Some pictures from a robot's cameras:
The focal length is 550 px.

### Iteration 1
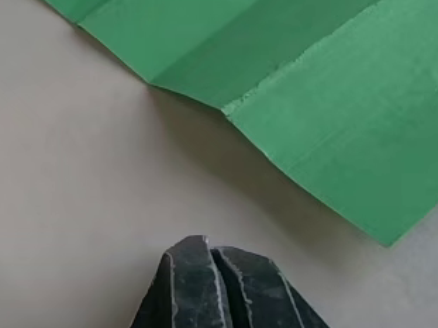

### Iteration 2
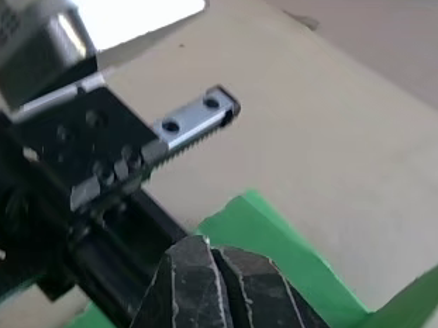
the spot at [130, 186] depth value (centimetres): 15.1
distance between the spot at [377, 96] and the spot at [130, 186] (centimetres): 22.1
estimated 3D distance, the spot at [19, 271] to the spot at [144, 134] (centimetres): 5.1
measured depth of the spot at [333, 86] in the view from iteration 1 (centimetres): 11.7
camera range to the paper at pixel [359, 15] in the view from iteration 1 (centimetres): 12.4
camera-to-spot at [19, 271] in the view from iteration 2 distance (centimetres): 14.4
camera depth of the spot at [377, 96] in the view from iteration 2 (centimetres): 33.4
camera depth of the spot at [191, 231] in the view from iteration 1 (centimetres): 11.5
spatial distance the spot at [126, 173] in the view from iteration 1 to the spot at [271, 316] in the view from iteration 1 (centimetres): 6.5
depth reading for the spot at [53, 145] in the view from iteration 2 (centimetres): 13.9
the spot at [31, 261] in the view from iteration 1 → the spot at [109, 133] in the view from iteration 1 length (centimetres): 3.6
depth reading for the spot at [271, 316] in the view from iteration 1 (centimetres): 7.0
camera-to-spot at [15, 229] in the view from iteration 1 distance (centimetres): 12.1
